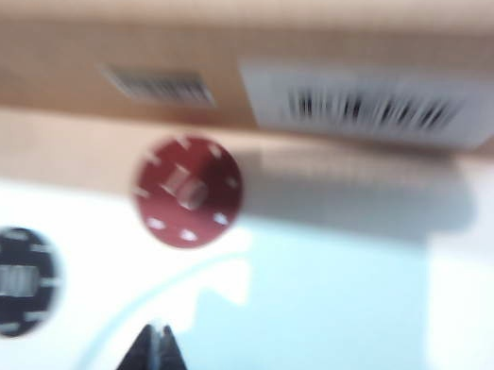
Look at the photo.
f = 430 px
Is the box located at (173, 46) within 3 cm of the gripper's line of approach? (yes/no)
no

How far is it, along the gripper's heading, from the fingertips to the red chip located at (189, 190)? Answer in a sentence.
Moving straight along its axis, the tool tip reaches the level of the red chip located at (189, 190) after 5.5 cm.

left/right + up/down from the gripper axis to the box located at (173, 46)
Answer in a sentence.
In the gripper frame, pointing the fingers straight at the box located at (173, 46) calls for a shift of 0.3 cm right and 5.4 cm up.

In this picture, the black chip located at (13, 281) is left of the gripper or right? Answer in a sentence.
With respect to the fingers, the black chip located at (13, 281) is located on the left.

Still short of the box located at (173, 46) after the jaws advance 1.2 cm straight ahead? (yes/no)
yes

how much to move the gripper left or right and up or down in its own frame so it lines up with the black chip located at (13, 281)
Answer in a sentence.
To center the black chip located at (13, 281) on the tool axis, the gripper moves 5.8 cm left and 3.6 cm down.

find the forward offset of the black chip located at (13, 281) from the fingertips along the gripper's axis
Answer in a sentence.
In the gripper's forward direction, the gap from the tips to the black chip located at (13, 281) measures 4.5 cm.

